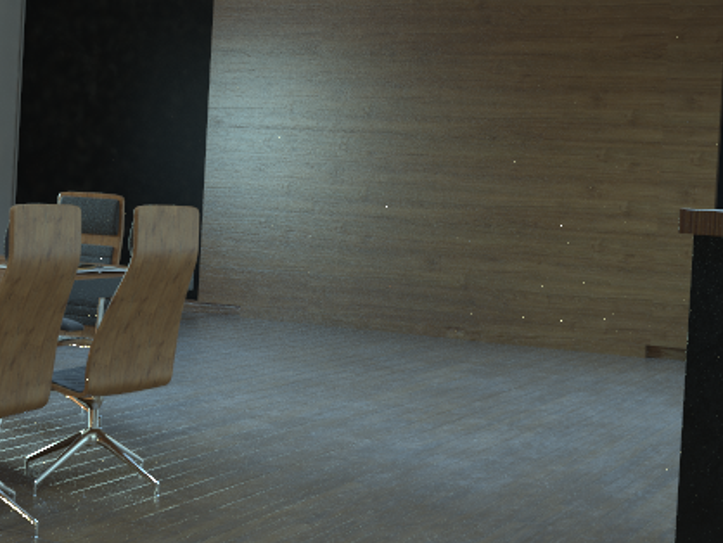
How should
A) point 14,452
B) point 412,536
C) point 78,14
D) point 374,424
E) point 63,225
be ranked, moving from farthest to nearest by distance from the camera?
point 78,14 → point 374,424 → point 14,452 → point 412,536 → point 63,225

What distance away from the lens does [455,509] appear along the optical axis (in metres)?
6.05

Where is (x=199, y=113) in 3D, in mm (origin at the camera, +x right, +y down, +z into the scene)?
(-1458, -1426, 13693)

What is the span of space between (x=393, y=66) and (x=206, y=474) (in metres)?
7.03

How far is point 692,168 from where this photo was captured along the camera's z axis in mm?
11974

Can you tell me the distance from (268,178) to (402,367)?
3.34 m

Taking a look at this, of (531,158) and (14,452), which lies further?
(531,158)

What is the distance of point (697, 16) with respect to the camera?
11.9m

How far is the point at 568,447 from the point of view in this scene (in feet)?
25.3

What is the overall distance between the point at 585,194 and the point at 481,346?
4.80 ft

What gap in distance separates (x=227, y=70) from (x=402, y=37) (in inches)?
65.4

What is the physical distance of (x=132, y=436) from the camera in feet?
23.5

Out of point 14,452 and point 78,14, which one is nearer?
point 14,452

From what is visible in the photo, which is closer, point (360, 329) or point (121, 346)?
point (121, 346)

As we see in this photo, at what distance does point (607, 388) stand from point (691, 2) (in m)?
3.48

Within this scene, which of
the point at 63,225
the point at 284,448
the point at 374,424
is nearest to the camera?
the point at 63,225

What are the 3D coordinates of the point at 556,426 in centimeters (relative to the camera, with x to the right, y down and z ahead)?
(104, 83, 835)

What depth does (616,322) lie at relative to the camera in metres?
12.2

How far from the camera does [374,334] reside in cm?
1268

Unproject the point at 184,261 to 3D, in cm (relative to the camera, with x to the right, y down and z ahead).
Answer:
(-70, -4, 598)

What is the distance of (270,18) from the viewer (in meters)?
13.3

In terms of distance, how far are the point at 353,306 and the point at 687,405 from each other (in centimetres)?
956

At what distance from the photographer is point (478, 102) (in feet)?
41.3
